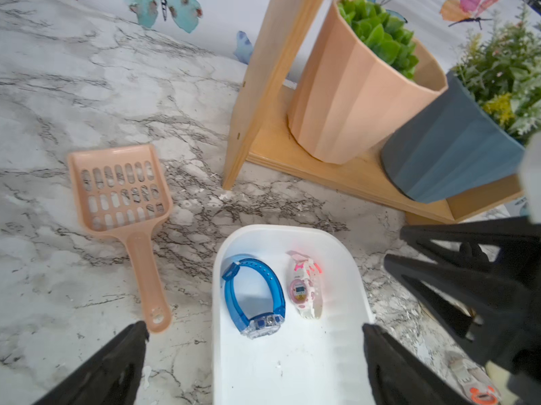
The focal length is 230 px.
the surface at (127, 73)/the surface at (455, 149) closer to camera = the surface at (455, 149)
the surface at (59, 204) depth from viewpoint = 21.9cm
estimated 3D distance, the surface at (59, 204) to the surface at (127, 73) = 21.8cm
the surface at (160, 63) depth estimate = 37.1cm
the surface at (506, 59) or the surface at (485, 292) farther away = the surface at (506, 59)
camera range to the surface at (159, 236) = 24.8cm
